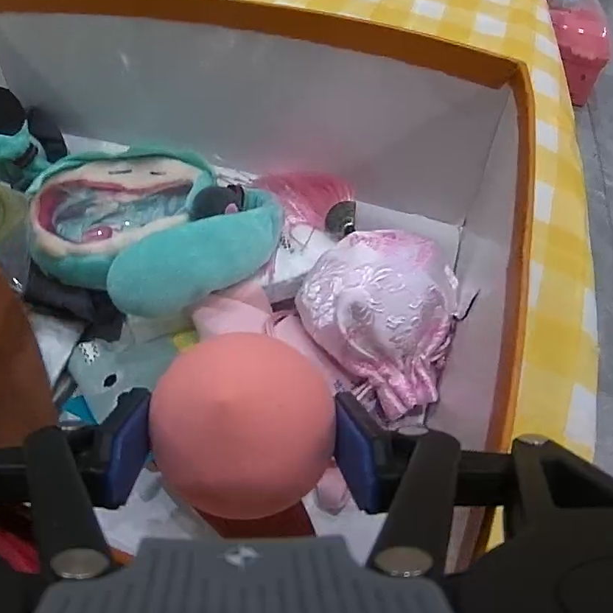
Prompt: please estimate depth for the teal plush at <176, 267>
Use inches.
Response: Roughly 7.7in

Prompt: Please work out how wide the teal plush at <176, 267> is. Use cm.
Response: Roughly 2.7cm

